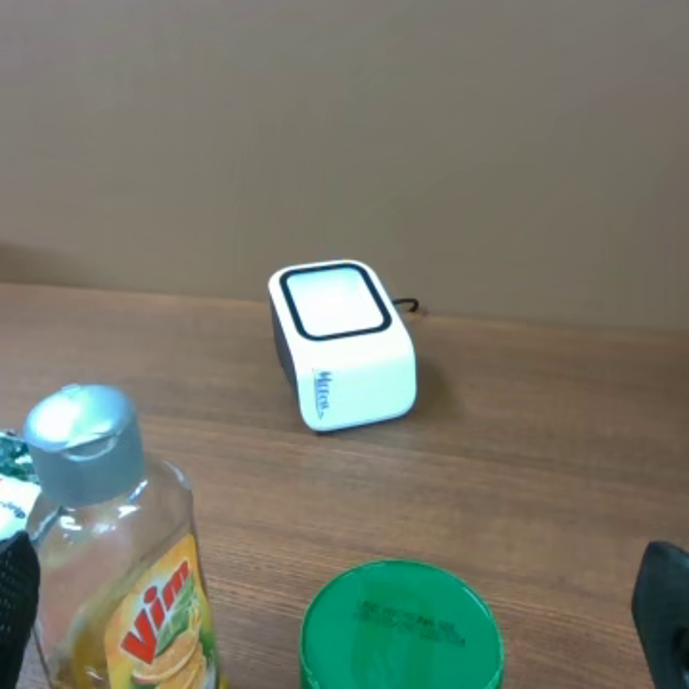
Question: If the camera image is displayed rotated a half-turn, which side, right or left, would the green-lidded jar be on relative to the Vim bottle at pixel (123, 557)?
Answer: Left

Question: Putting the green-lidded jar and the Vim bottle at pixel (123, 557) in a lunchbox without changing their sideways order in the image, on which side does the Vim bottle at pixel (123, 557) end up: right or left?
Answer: Left

